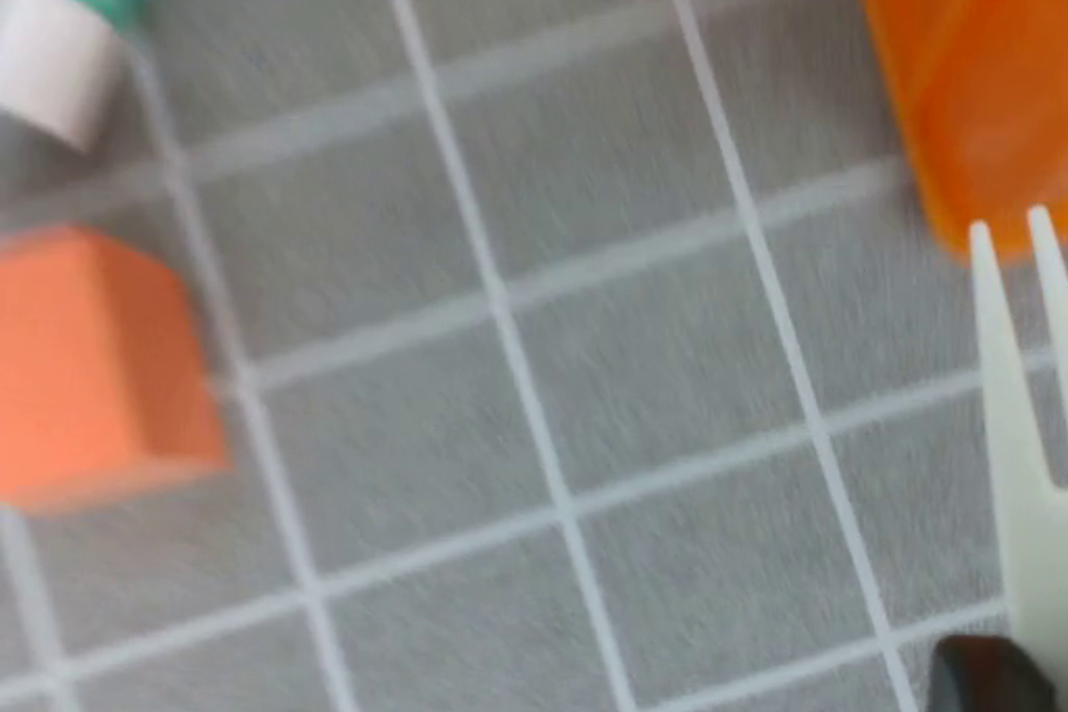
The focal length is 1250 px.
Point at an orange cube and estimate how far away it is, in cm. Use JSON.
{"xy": [109, 411], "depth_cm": 20.8}
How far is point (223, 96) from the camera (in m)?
0.24
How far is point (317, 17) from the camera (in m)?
0.24
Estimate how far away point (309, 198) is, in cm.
24.2
